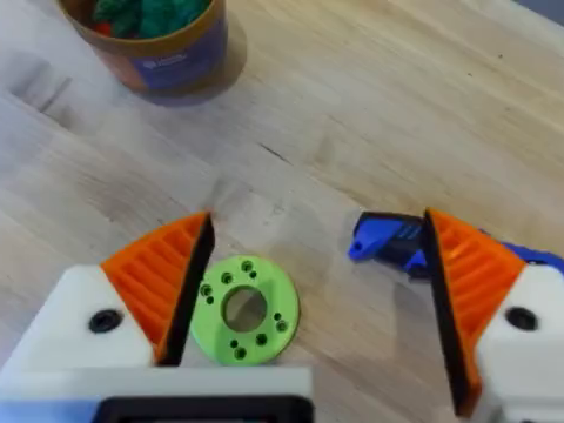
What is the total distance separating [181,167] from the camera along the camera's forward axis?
0.414 metres

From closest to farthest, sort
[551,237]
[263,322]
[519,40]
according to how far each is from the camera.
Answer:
1. [263,322]
2. [551,237]
3. [519,40]

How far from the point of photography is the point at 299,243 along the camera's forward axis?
386 mm

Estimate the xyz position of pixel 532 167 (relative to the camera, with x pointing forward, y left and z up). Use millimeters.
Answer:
(406, -246, 43)

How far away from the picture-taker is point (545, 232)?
0.384m

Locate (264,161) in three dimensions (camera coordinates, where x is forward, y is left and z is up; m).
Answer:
(0.414, 0.016, 0.048)

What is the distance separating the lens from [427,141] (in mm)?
418

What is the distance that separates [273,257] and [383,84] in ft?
0.709

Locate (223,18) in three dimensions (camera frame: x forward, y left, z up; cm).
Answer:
(37.9, 5.1, 17.0)

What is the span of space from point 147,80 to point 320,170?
0.577ft

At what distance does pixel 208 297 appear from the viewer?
35.6cm

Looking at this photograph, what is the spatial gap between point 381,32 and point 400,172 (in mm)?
169

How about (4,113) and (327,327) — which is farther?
(4,113)

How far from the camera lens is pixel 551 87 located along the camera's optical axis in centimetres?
43.6

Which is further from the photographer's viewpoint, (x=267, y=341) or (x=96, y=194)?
(x=96, y=194)

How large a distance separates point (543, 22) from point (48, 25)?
21.41 inches

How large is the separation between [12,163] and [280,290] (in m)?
0.282

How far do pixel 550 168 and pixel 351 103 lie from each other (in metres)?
0.205

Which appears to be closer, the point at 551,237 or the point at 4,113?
the point at 551,237

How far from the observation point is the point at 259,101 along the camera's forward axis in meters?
0.437

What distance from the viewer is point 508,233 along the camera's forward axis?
385 mm

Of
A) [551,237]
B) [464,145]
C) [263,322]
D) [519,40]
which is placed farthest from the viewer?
[519,40]

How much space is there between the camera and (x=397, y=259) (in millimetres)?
354
